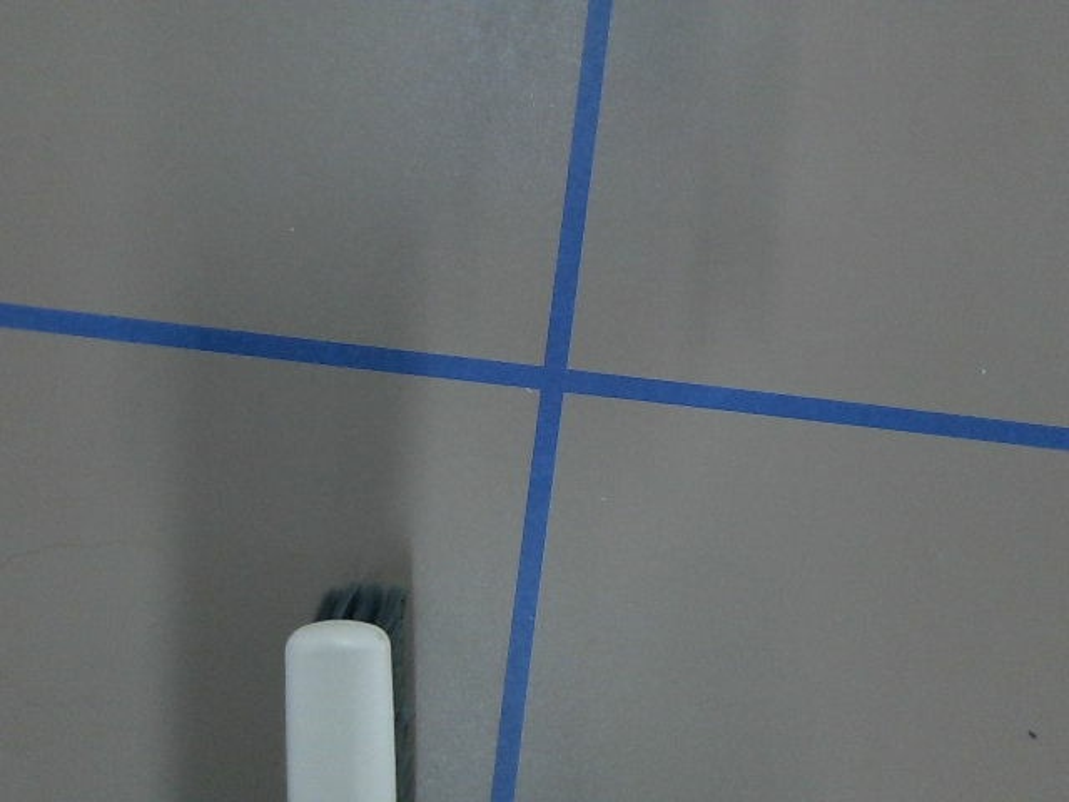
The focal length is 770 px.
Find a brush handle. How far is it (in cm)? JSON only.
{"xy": [339, 684], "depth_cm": 27.6}
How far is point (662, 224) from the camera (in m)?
0.33
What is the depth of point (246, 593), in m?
0.33
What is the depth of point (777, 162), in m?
0.34
